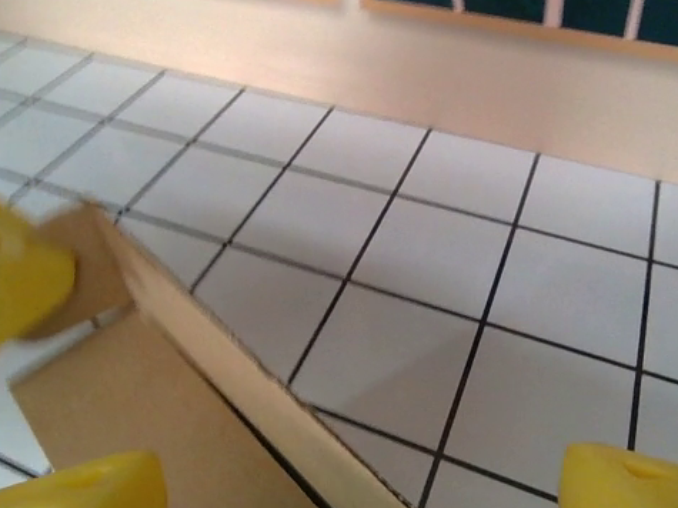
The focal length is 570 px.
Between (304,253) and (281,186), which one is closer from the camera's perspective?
(304,253)

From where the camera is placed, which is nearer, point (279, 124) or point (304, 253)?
point (304, 253)

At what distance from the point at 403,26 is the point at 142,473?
0.45 metres

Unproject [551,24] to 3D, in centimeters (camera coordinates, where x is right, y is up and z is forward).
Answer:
(15.9, 17.1, 42.1)

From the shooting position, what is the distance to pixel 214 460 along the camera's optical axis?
16.2 cm

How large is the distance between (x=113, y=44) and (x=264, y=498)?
1.971 feet

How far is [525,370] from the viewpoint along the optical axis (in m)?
0.35

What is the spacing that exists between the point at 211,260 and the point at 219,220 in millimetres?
44

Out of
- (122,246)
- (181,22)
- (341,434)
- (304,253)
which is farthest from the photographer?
(181,22)

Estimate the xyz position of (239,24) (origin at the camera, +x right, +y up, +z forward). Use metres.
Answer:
(-0.094, 0.216, 0.538)

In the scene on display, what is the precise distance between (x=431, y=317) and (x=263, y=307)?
11.6 cm

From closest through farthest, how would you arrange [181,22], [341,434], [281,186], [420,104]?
[341,434] < [281,186] < [420,104] < [181,22]

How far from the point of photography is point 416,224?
442 mm

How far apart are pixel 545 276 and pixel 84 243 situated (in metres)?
0.32

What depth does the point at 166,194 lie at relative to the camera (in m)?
0.48

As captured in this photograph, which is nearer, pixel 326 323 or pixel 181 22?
pixel 326 323

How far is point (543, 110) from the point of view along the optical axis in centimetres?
46.9

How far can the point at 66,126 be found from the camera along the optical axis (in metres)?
0.55

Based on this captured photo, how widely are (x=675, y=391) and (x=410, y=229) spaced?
20.9 cm

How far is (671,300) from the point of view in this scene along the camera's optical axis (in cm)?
38.3

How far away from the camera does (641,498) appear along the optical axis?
2.70 inches

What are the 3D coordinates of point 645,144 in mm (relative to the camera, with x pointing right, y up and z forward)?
(248, 88, 452)

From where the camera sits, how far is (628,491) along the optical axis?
71 mm
